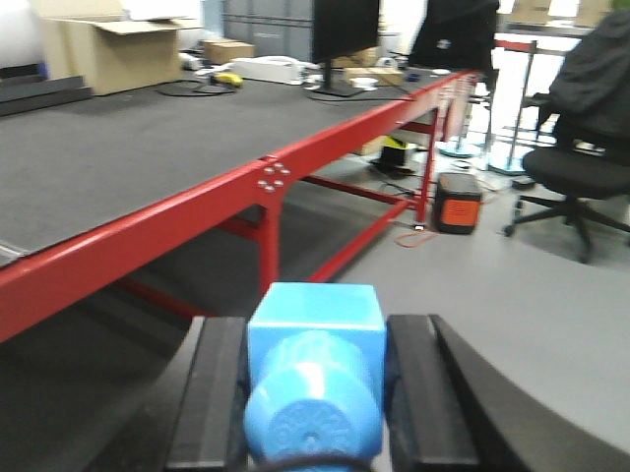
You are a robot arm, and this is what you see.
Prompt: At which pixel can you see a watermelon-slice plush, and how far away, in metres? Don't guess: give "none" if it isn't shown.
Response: none

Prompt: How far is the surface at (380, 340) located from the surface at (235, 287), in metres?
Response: 1.969

